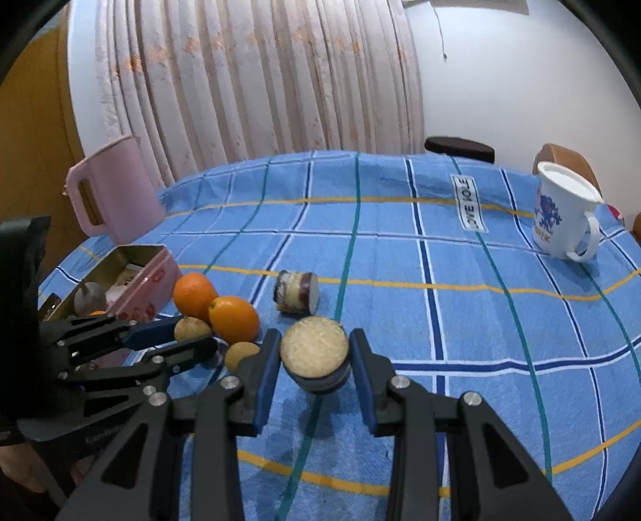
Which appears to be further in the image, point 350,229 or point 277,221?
point 277,221

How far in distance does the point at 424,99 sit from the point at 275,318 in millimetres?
2635

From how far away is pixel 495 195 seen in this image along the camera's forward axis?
259 mm

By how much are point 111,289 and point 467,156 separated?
209.4 cm

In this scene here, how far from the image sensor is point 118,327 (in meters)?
0.13

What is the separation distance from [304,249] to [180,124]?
3.341 feet

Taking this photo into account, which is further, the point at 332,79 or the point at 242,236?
the point at 332,79

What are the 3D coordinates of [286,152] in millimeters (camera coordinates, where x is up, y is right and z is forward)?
(694, -150, 1277)

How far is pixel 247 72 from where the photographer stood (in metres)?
0.90

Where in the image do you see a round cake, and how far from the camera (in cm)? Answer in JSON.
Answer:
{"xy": [315, 347], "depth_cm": 11.0}

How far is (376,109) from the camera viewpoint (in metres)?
1.58

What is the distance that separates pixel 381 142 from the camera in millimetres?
1759

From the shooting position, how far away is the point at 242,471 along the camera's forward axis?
10.3 centimetres

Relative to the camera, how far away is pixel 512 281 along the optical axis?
176 millimetres

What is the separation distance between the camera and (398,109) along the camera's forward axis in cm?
166.3

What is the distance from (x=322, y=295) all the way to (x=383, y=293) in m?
0.05

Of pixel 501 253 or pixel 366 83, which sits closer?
pixel 501 253

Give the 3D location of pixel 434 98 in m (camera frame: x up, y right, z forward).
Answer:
(1.715, 1.190, 1.712)
